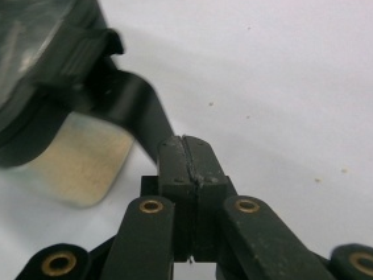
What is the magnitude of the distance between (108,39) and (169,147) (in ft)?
0.125

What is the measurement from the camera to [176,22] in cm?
20.3

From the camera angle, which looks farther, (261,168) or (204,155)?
(261,168)

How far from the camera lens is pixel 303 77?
17.2 centimetres

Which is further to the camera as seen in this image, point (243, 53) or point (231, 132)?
point (243, 53)

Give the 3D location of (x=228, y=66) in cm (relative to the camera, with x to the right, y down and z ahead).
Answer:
(2.6, -4.5, 18.1)

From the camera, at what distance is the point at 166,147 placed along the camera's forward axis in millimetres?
94

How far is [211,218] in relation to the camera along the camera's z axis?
77 millimetres

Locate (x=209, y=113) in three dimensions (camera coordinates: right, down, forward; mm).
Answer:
(12, -16, 168)

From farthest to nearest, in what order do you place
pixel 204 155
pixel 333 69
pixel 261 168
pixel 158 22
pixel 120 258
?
1. pixel 158 22
2. pixel 333 69
3. pixel 261 168
4. pixel 204 155
5. pixel 120 258

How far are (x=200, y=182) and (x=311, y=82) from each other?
0.404ft

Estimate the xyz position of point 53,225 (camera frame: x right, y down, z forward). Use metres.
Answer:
(-0.072, 0.046, 0.148)

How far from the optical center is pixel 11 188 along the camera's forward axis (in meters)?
0.160

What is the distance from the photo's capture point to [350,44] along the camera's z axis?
0.587 ft

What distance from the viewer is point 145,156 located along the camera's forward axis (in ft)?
0.526

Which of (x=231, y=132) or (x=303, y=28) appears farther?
(x=303, y=28)

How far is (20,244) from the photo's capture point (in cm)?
14.5

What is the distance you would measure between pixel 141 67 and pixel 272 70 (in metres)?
0.081

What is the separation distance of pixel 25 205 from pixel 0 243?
0.077ft

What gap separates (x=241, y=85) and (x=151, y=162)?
71mm

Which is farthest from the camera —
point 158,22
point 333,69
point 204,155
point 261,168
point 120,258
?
point 158,22

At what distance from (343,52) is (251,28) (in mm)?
56

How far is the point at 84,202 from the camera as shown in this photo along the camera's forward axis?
5.87 inches
